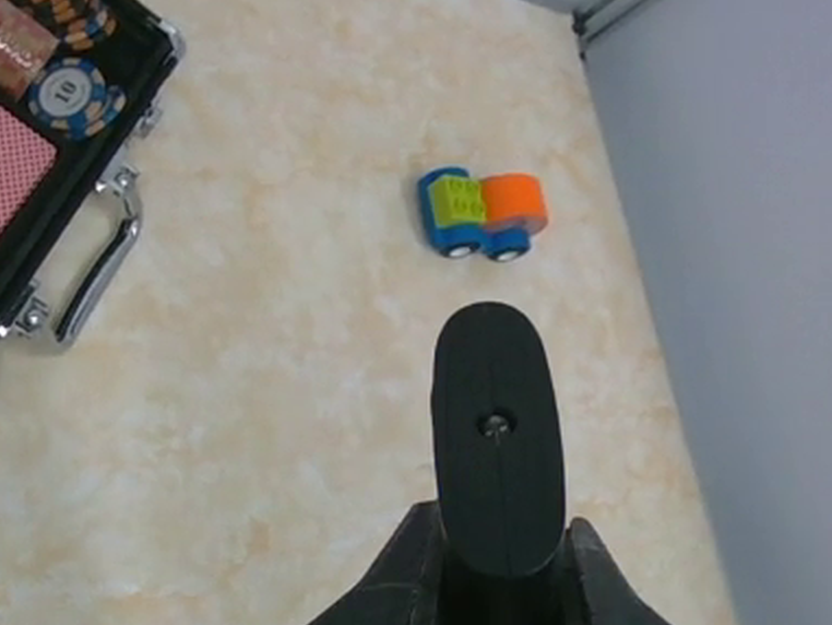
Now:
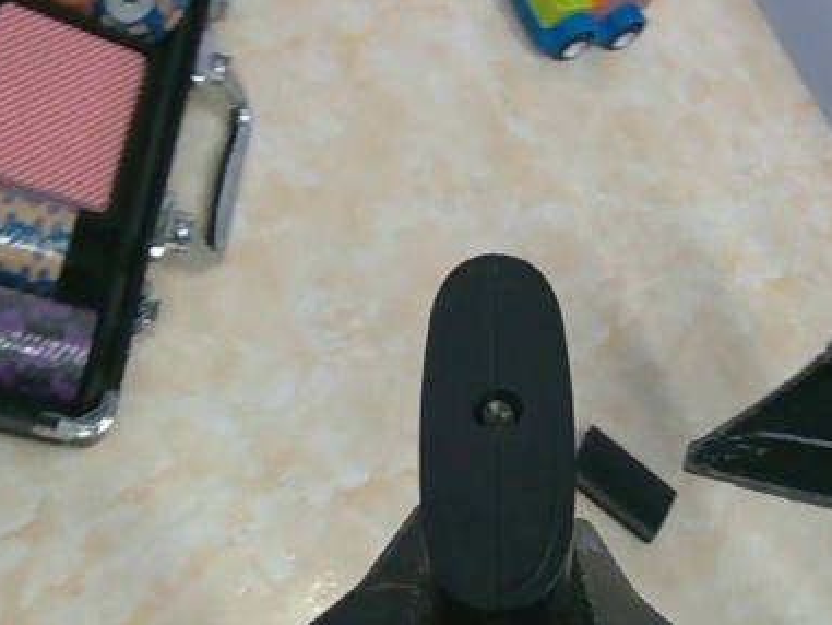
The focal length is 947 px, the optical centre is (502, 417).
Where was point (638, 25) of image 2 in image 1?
[522, 248]
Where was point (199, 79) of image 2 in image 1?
[101, 186]
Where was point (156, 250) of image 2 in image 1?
[1, 329]
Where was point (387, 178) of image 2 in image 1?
[251, 317]
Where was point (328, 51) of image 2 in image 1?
[235, 190]
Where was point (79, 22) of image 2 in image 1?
[5, 103]
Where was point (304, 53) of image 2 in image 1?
[211, 185]
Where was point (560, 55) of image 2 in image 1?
[446, 253]
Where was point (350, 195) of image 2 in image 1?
[210, 323]
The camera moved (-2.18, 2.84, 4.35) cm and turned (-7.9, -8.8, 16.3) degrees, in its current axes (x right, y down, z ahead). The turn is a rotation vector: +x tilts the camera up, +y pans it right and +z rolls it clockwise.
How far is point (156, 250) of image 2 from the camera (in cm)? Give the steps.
Match in image 1: (1, 329)
Lens distortion: small
With the camera's turn undone = (1, 329) rotated by (7.9, 8.8, -16.3) degrees = (146, 325)
Parallax in y = 325 − 250 = 75 px
Pixels from centre = 325 − 417 = -92 px
Depth = (focal length × move down − pixels from centre × move ahead) / parallax = (947 × 2.84 − (-92) × 4.35) / 75 = (2689.48 − (-400.2)) / 75 = 3089.68 / 75 = 41.2 cm
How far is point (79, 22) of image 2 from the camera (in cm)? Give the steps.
Match in image 1: (5, 103)
Lens distortion: small
With the camera's turn undone = (5, 103) rotated by (7.9, 8.8, -16.3) degrees = (77, 113)
Parallax in y = 113 − 22 = 91 px
Pixels from centre = 113 − 417 = -304 px
Depth = (focal length × move down − pixels from centre × move ahead) / parallax = (947 × 2.84 − (-304) × 4.35) / 91 = (2689.48 − (-1322.4)) / 91 = 4011.88 / 91 = 44.1 cm
